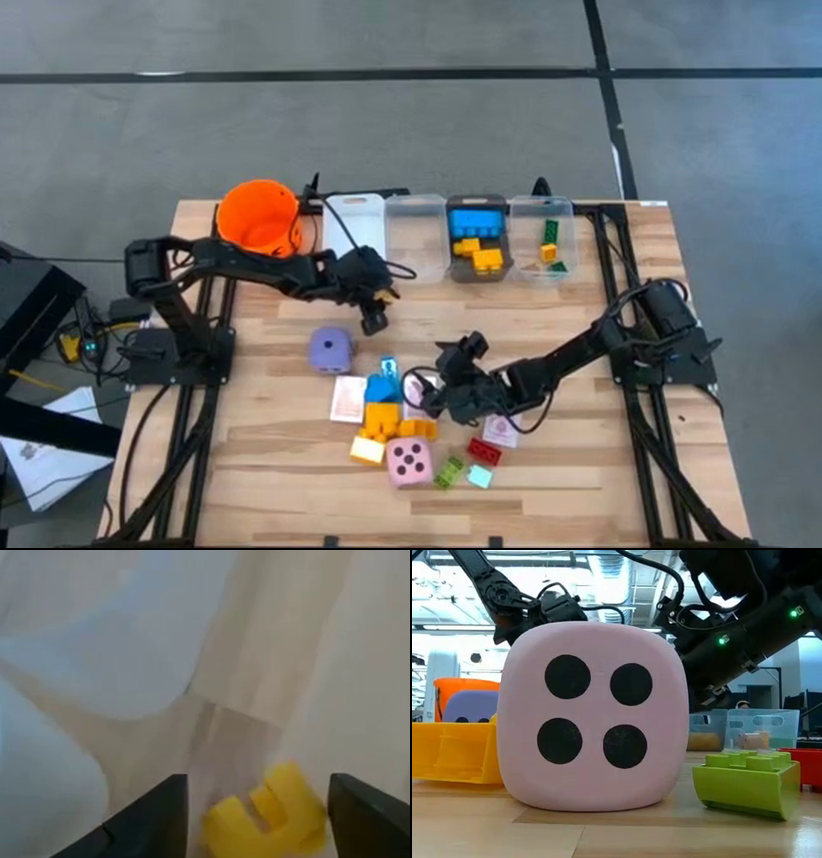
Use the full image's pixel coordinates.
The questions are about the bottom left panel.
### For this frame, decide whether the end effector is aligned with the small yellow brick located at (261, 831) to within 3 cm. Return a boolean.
True

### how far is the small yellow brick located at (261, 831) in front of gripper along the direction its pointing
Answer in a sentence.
The fingertips would draw even with the small yellow brick located at (261, 831) after a forward move of 10 mm.

